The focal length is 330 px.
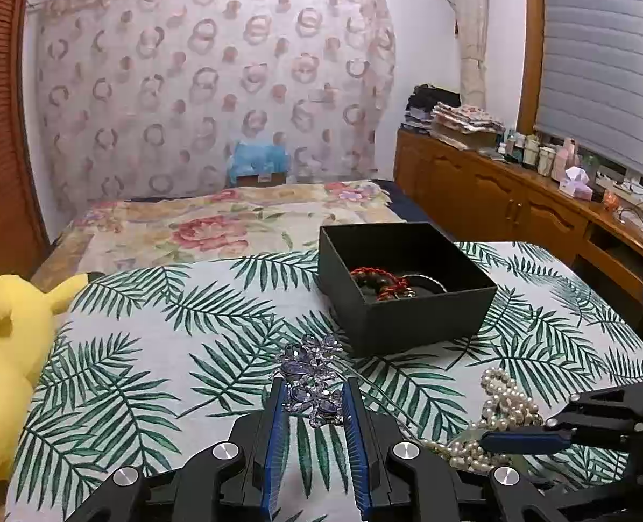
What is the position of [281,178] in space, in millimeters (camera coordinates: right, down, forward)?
(-241, -513, 1988)

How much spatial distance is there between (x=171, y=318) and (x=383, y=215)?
113.2cm

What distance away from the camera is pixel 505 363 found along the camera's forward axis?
0.255 meters

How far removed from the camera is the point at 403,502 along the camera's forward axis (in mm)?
58

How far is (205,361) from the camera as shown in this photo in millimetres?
242

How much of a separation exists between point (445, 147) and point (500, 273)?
5.456ft

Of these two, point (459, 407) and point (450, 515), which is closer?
point (450, 515)

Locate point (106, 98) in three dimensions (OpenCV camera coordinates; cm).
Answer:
(-128.0, -104.8, 152.5)

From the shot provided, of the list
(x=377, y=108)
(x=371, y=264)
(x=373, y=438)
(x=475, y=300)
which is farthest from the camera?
(x=377, y=108)

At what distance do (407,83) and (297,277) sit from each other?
7.425 feet

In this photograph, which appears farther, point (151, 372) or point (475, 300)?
point (475, 300)

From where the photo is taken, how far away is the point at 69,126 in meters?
1.501

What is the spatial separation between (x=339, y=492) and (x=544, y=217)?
57.80 inches

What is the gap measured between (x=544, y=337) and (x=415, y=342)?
6.32 inches

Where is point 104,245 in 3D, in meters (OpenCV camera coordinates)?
(-0.736, -0.075, 0.957)

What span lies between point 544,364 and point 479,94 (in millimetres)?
2175

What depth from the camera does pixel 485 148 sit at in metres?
1.670

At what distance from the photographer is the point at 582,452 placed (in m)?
0.168

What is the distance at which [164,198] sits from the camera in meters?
1.364

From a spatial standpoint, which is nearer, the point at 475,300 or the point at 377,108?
the point at 475,300

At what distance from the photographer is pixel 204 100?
70.17 inches

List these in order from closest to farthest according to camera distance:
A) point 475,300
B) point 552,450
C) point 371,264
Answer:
point 552,450 → point 475,300 → point 371,264

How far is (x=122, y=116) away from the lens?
1.626 metres
